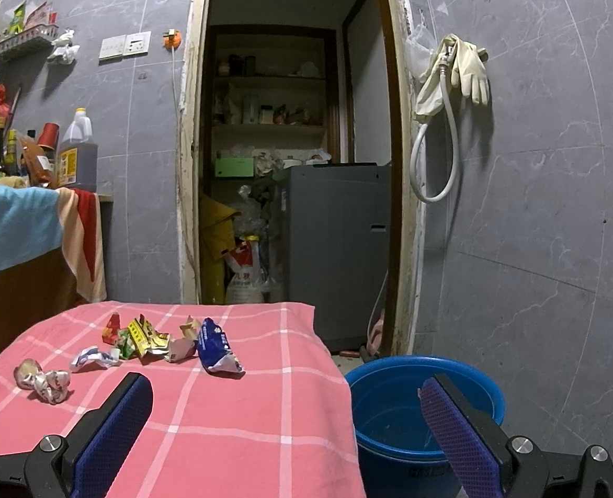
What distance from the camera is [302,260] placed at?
133.6cm

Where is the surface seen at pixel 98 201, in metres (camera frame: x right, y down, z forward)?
(-0.532, -0.136, 0.701)

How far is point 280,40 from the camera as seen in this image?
2.076 m

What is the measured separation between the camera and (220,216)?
1.806 metres

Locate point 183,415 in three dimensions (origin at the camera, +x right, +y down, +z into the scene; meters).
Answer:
(-0.117, 0.159, 0.263)

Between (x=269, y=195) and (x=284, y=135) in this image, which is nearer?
(x=269, y=195)

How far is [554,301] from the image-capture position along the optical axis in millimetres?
568

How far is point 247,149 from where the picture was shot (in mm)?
2130

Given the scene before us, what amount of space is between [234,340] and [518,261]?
2.326ft

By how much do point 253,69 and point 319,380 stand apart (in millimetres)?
2309

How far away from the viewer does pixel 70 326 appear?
0.405 metres

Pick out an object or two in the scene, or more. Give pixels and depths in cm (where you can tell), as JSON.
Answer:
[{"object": "pink checked cloth", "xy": [208, 456], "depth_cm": 21.5}, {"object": "red packet", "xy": [112, 325], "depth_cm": 39.4}, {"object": "crushed paper cup", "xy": [44, 381], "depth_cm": 23.4}, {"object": "blue bucket", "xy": [421, 409]}, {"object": "yellow packet", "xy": [140, 337], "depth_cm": 36.5}, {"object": "white wrapper", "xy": [93, 358], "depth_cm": 30.2}]

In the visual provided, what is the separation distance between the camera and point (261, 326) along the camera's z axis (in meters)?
0.490

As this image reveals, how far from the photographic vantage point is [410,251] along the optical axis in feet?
3.449

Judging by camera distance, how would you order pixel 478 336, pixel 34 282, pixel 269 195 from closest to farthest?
pixel 34 282
pixel 478 336
pixel 269 195

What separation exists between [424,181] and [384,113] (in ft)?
2.396

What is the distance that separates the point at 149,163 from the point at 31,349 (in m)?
0.660
